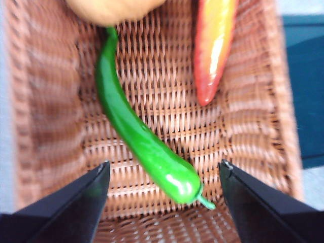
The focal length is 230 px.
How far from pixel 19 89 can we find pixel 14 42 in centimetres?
3.2

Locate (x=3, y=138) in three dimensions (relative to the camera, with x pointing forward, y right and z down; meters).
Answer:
(0.203, -0.137, 0.015)

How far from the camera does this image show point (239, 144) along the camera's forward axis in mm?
219

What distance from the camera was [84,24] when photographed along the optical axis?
0.699 feet

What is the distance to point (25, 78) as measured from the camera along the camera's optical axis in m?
0.154

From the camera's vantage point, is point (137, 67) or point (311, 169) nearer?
point (137, 67)

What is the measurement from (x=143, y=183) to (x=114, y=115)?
70 mm

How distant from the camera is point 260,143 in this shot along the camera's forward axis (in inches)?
7.99

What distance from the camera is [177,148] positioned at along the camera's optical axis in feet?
0.716

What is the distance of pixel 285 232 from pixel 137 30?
205 millimetres

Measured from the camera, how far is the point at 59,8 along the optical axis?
0.615 ft

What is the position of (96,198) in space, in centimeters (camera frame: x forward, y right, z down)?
(10.8, -3.1, 3.6)

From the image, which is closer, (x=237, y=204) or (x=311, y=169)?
(x=237, y=204)

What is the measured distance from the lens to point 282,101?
0.619ft

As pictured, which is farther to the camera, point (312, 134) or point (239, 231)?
point (312, 134)

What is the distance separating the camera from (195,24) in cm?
23.3

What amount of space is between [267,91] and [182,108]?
3.00 inches

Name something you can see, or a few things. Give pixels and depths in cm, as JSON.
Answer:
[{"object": "glossy green pepper", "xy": [136, 136], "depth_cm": 18.1}, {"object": "wicker basket", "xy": [243, 126], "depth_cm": 21.6}, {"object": "tan potato", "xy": [111, 7], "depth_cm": 18.4}, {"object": "red-orange carrot", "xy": [212, 45], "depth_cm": 20.6}]
